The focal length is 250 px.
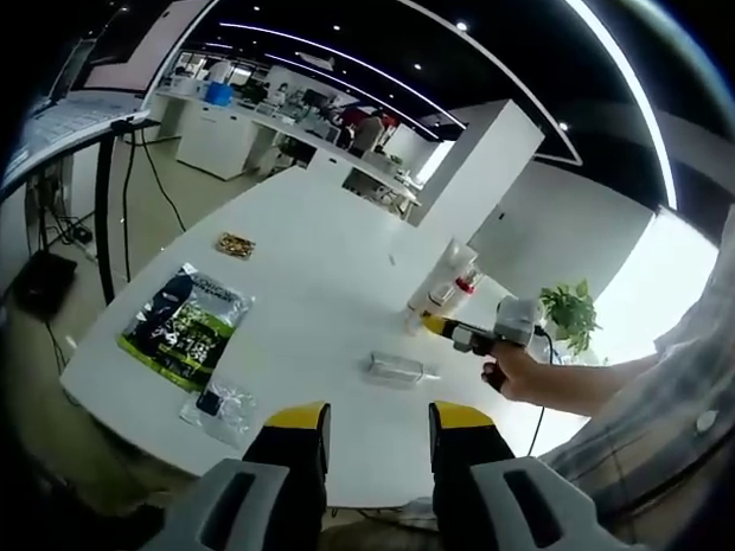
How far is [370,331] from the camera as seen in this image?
397mm

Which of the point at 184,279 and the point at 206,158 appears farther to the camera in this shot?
the point at 206,158

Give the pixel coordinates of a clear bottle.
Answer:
[401, 369]

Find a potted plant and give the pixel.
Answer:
[570,312]

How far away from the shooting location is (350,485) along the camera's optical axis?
177 mm

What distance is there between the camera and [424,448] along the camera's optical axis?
253 millimetres

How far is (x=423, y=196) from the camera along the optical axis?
2.929 metres

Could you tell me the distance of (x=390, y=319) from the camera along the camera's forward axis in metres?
0.455

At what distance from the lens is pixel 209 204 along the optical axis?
5.548 feet

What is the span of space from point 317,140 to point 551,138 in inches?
119.36

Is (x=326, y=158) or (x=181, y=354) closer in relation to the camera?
(x=181, y=354)

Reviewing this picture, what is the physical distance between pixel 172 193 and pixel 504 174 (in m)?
3.362

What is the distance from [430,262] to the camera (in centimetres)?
90.6

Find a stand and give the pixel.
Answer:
[69, 120]

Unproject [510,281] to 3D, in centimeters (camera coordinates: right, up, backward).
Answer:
(178.7, -5.6, -278.0)

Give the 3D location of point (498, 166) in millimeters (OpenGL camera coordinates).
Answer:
(1486, 1277, -2403)

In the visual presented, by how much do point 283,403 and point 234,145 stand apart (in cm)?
255.9

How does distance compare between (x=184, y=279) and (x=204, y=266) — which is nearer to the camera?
(x=184, y=279)

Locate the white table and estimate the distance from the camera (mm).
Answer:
[330, 274], 471 mm

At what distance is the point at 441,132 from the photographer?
5039 mm

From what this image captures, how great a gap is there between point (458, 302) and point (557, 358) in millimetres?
737
